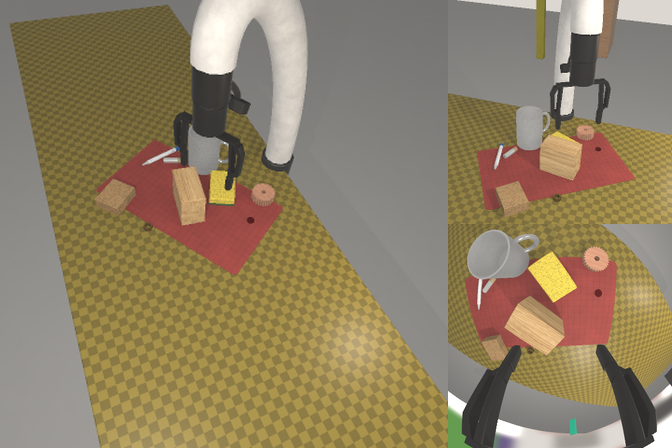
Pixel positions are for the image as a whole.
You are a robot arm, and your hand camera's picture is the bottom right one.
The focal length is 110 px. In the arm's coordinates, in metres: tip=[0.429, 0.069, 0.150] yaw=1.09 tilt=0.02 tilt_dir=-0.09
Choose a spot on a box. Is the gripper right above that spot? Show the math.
Box: at (495, 347)
Spot straight below the gripper: (557, 315)
Error right in the image ≈ -0.187 m
Error up in the image ≈ -0.082 m
Image right, in the arm's axes = (cos(yaw), sin(yaw)) = (cos(1.09), sin(1.09)) = (0.462, 0.887)
Image up, in the arm's axes = (-sin(yaw), cos(yaw)) = (-0.887, 0.462)
Move = error right * image right + error up * image up = -0.187 * (0.462, 0.887) + (-0.082) * (-0.887, 0.462) = (-0.014, -0.204) m
Target = tip + move = (0.429, 0.069) + (-0.014, -0.204) = (0.415, -0.135) m
Distance to move = sqrt((-0.014)^2 + (-0.204)^2) = 0.204 m
Lined up (within 0.02 m)? 0.204 >= 0.02, so no
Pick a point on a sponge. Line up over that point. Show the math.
Sponge: at (552, 276)
Spot straight below the gripper: (557, 315)
Error right in the image ≈ -0.010 m
Error up in the image ≈ 0.095 m
Image right, in the arm's axes = (cos(yaw), sin(yaw)) = (cos(1.09), sin(1.09)) = (0.462, 0.887)
Image up, in the arm's axes = (-sin(yaw), cos(yaw)) = (-0.887, 0.462)
Move = error right * image right + error up * image up = -0.010 * (0.462, 0.887) + 0.095 * (-0.887, 0.462) = (-0.089, 0.035) m
Target = tip + move = (0.429, 0.069) + (-0.089, 0.035) = (0.340, 0.104) m
Distance to move = sqrt((-0.089)^2 + 0.035^2) = 0.096 m
Lined up already (within 0.02 m)? 0.096 >= 0.02, so no
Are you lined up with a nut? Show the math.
Nut: at (530, 352)
Spot straight below the gripper: (557, 315)
Error right in the image ≈ -0.087 m
Error up in the image ≈ -0.116 m
Image right, in the arm's axes = (cos(yaw), sin(yaw)) = (cos(1.09), sin(1.09)) = (0.462, 0.887)
Image up, in the arm's axes = (-sin(yaw), cos(yaw)) = (-0.887, 0.462)
Move = error right * image right + error up * image up = -0.087 * (0.462, 0.887) + (-0.116) * (-0.887, 0.462) = (0.063, -0.131) m
Target = tip + move = (0.429, 0.069) + (0.063, -0.131) = (0.492, -0.062) m
Distance to move = sqrt(0.063^2 + (-0.131)^2) = 0.145 m
Lined up (within 0.02 m)? 0.145 >= 0.02, so no
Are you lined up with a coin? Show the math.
Coin: at (598, 293)
Spot straight below the gripper: (557, 315)
Error right in the image ≈ 0.100 m
Error up in the image ≈ 0.060 m
Image right, in the arm's axes = (cos(yaw), sin(yaw)) = (cos(1.09), sin(1.09)) = (0.462, 0.887)
Image up, in the arm's axes = (-sin(yaw), cos(yaw)) = (-0.887, 0.462)
Move = error right * image right + error up * image up = 0.100 * (0.462, 0.887) + 0.060 * (-0.887, 0.462) = (-0.007, 0.116) m
Target = tip + move = (0.429, 0.069) + (-0.007, 0.116) = (0.422, 0.185) m
Distance to move = sqrt((-0.007)^2 + 0.116^2) = 0.116 m
Lined up (within 0.02 m)? 0.116 >= 0.02, so no
